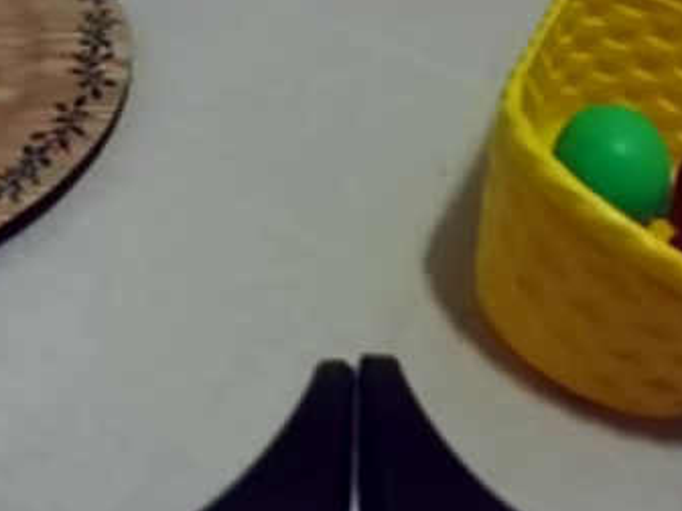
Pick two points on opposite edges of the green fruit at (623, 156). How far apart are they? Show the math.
True size ≈ 6.4 cm
Edges: (571, 118), (669, 191)
Size in the image = √((669 − 571)² + (191 − 118)²) = 122 px
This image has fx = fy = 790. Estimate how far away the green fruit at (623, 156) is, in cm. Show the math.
Distance from the camera = focal length × true size / size in the image = 790 × 6.4 / 122 = 41.4 cm
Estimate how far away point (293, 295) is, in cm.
32.9
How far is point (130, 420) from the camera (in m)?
0.270
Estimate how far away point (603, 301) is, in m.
0.279
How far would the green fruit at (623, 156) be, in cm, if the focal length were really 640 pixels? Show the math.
Distance from the camera = focal length × true size / size in the image = 640 × 6.4 / 122 = 33.6 cm
